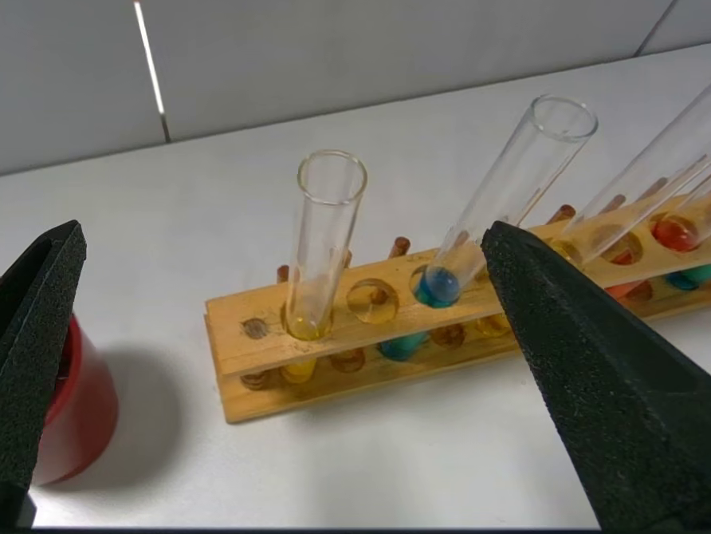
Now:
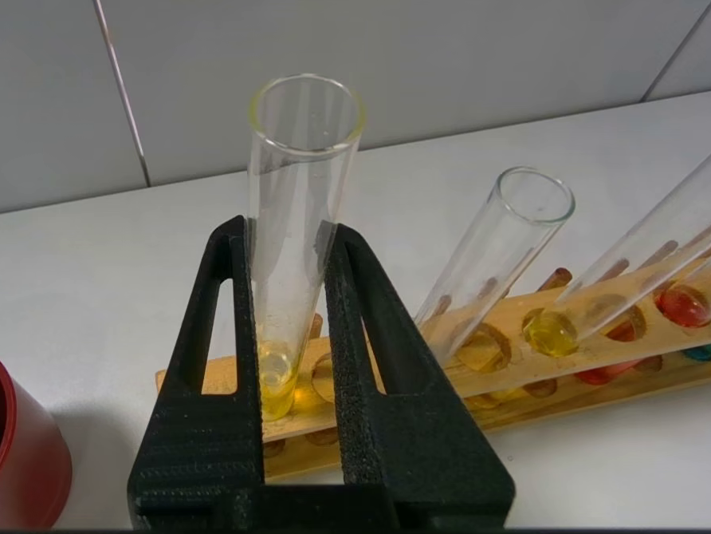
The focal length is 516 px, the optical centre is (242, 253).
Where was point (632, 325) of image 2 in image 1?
[630, 252]
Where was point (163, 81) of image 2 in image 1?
[186, 37]
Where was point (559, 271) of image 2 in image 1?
[564, 208]
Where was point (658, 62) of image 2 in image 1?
[653, 17]
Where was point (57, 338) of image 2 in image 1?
[92, 285]
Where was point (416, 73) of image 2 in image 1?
[425, 29]
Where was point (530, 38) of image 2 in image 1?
out of view
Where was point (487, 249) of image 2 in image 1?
[519, 168]
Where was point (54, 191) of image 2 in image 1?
[77, 148]
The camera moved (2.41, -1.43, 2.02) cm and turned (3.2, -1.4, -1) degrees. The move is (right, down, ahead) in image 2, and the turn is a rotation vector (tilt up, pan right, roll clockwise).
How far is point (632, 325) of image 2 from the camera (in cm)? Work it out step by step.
Match in image 1: (630, 252)
Lens distortion: small
Corrected for the turn = (630, 252) rotated by (-3.2, 1.4, 1) degrees = (651, 288)
Shift in y = 288 − 325 = -37 px
Pixels from centre = 288 − 253 = 35 px
Depth = (focal length × move down − pixels from centre × move ahead) ÷ shift = (516 × (-1.43) − 35 × 2.02) ÷ (-37) = (-737.88 − 70.7) ÷ (-37) = -808.58 ÷ (-37) = 21.9 cm
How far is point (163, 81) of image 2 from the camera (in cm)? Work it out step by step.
Match in image 1: (186, 37)
Lens distortion: small
Corrected for the turn = (186, 37) rotated by (-3.2, 1.4, 1) degrees = (203, 70)
Shift in x = 203 − 163 = 40 px
Pixels from centre = 203 − 242 = -39 px
Depth = (focal length × move right − pixels from centre × move ahead) ÷ shift = (516 × 2.41 − (-39) × 2.02) ÷ 40 = (1243.56 − (-78.78)) ÷ 40 = 1322.34 ÷ 40 = 33.1 cm
